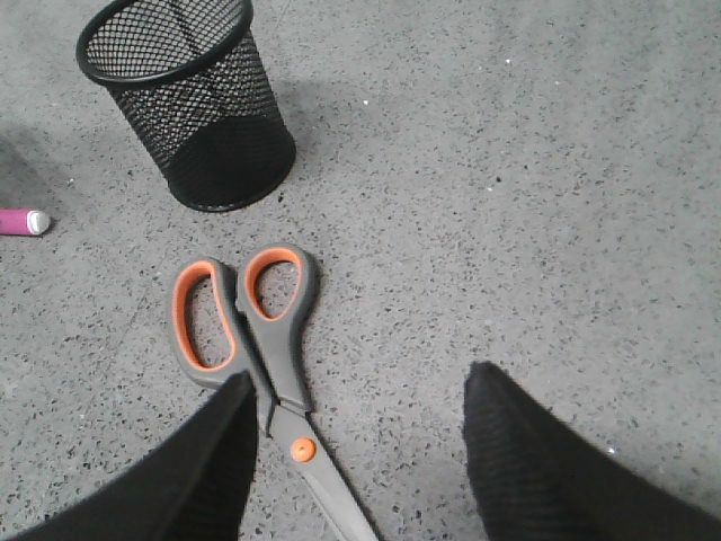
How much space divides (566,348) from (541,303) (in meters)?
0.024

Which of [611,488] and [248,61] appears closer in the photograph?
[611,488]

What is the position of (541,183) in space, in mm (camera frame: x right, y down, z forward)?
(95, -41, 297)

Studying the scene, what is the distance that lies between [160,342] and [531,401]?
9.07 inches

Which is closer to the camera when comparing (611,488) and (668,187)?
(611,488)

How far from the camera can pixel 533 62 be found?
357 mm

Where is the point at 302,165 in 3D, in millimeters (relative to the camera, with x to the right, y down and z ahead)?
(-38, -58, 340)

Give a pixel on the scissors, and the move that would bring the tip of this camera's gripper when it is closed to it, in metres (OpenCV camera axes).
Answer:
(258, 338), offset (-0.051, 0.006, 0.144)

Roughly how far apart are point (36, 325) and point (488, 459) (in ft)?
0.939

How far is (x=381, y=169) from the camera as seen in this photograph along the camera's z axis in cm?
32.6

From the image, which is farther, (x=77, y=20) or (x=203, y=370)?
(x=77, y=20)

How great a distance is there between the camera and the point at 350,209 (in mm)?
311

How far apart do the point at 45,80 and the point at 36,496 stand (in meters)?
0.343

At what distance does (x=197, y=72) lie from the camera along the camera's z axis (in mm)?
254

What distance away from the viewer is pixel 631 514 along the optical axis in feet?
0.208

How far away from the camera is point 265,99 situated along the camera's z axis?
1.007 ft

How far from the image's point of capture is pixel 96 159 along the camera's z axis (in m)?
0.379

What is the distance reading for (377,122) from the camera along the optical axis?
0.350 metres
